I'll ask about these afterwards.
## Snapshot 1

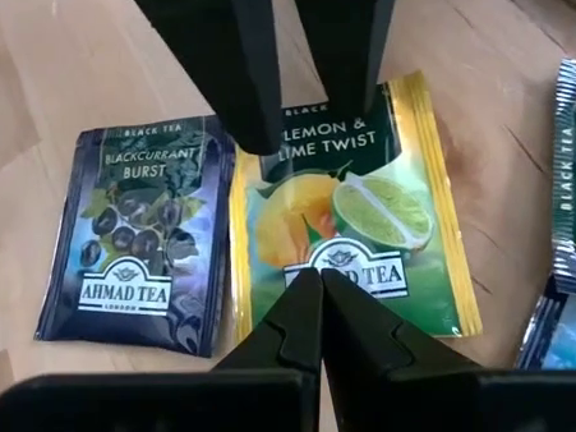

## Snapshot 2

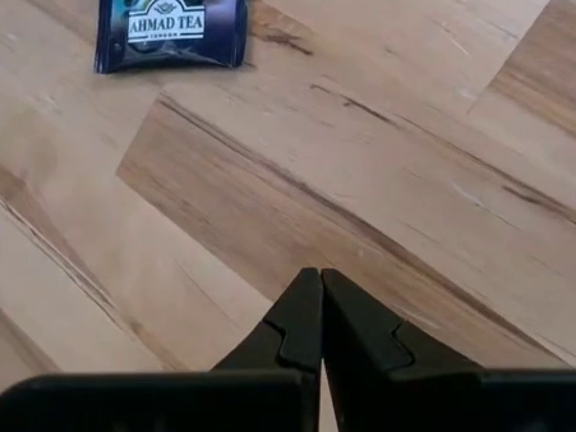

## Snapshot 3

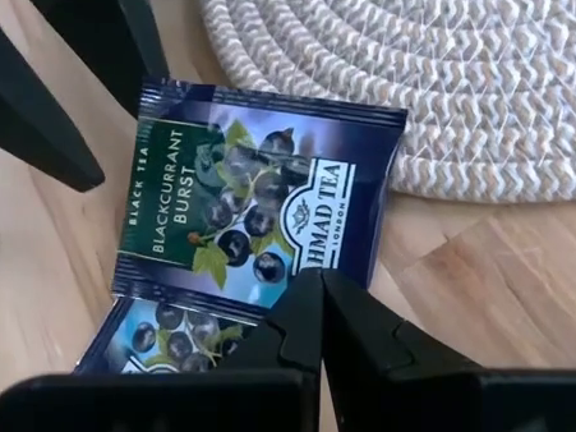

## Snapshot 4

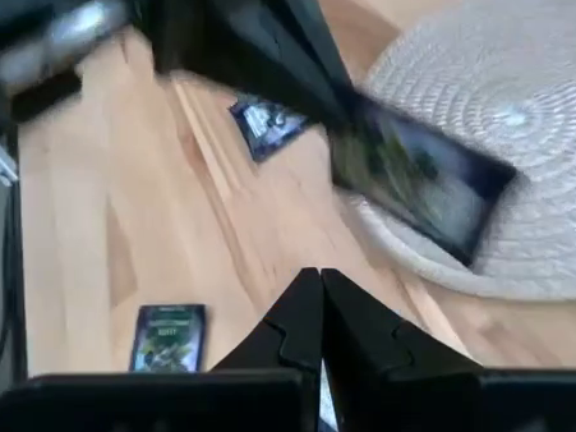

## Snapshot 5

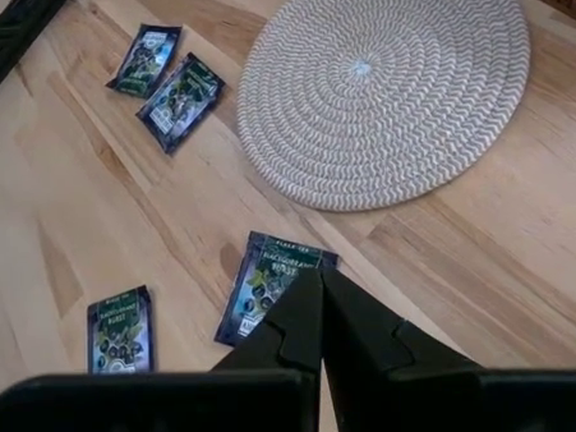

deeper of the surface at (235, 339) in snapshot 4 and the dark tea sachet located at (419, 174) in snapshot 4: the surface at (235, 339) in snapshot 4
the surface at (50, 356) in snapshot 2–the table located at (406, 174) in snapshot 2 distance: 17.2 centimetres
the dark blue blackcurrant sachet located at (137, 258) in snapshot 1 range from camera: 13.2 centimetres
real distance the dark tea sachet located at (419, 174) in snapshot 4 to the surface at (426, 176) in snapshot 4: 0.3 centimetres
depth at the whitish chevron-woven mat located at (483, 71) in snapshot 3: 11.0 centimetres
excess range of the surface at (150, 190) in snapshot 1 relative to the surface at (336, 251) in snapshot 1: 2.7 centimetres
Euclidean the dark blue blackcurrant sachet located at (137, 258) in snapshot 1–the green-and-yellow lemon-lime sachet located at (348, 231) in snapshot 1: 6.8 centimetres
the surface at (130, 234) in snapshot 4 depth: 35.0 centimetres
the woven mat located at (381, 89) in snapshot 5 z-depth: 26.9 centimetres
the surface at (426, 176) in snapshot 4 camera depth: 14.3 centimetres
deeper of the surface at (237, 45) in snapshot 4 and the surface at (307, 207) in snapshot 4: the surface at (307, 207) in snapshot 4
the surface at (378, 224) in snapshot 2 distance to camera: 13.6 centimetres
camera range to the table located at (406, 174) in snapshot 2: 13.3 centimetres
